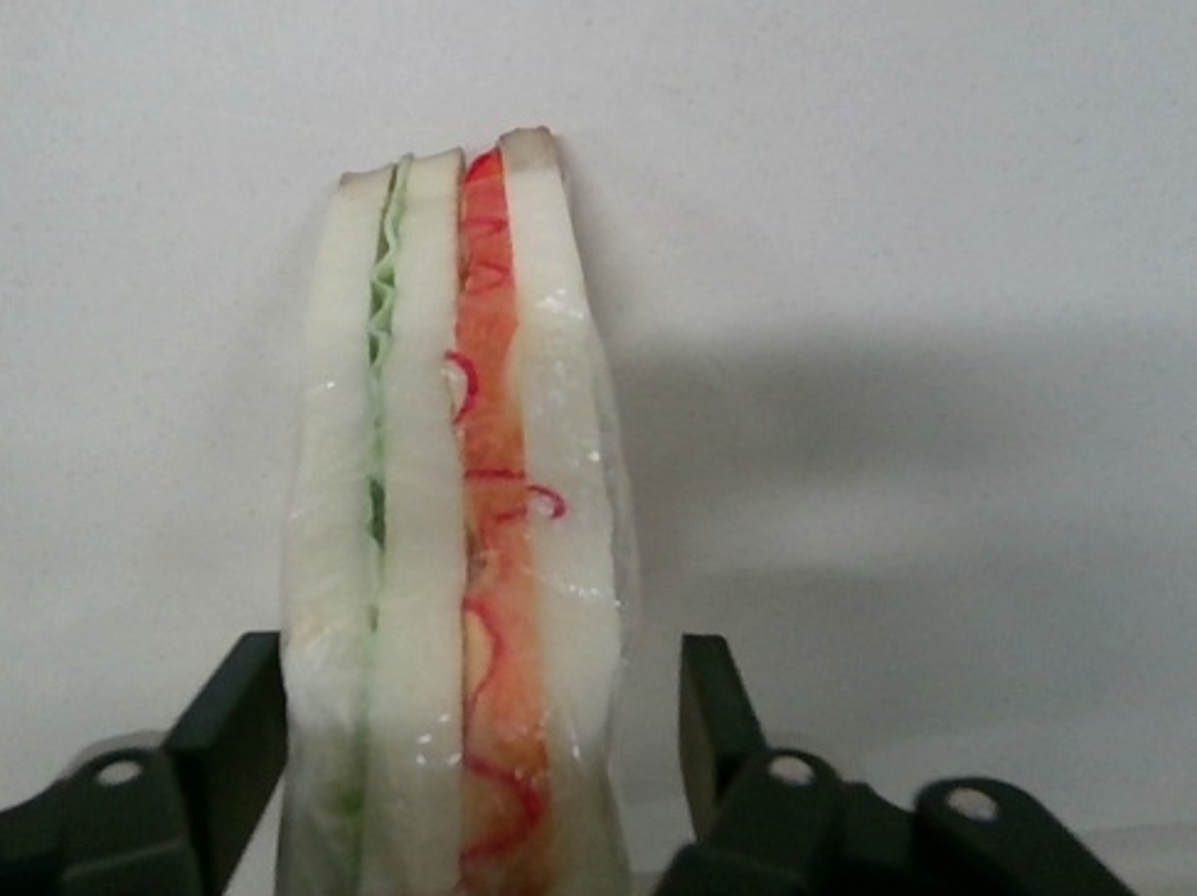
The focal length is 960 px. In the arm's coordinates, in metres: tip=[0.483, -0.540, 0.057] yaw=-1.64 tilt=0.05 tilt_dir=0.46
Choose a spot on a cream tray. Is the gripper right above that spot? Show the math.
Cream tray: pixel (998, 134)
Spot straight below the gripper: (490, 670)
Offset right in the image ≈ 0.106 m
Offset up in the image ≈ 0.095 m
Image right, in the arm's axes = (cos(yaw), sin(yaw)) = (cos(-1.64), sin(-1.64)) = (-0.069, -0.998)
Image up, in the arm's axes = (-sin(yaw), cos(yaw)) = (0.998, -0.069)
Move = offset right × image right + offset up × image up = 0.106 × (-0.069, -0.998) + 0.095 × (0.998, -0.069) = (0.087, -0.112) m
Target = tip + move = (0.483, -0.540) + (0.087, -0.112) = (0.570, -0.652) m
Distance to move = √(0.087² + (-0.112)²) = 0.142 m
Lined up (within 0.02 m)? 0.142 ≥ 0.02, so no
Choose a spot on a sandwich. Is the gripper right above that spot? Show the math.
Sandwich: pixel (466, 528)
Spot straight below the gripper: (490, 670)
Offset right in the image ≈ -0.002 m
Offset up in the image ≈ 0.029 m
Image right, in the arm's axes = (cos(yaw), sin(yaw)) = (cos(-1.64), sin(-1.64)) = (-0.069, -0.998)
Image up, in the arm's axes = (-sin(yaw), cos(yaw)) = (0.998, -0.069)
Move = offset right × image right + offset up × image up = -0.002 × (-0.069, -0.998) + 0.029 × (0.998, -0.069) = (0.029, 0.000) m
Target = tip + move = (0.483, -0.540) + (0.029, 0.000) = (0.512, -0.540) m
Distance to move = √(0.029² + 0.000²) = 0.029 m
Lined up (within 0.02 m)? 0.029 ≥ 0.02, so no
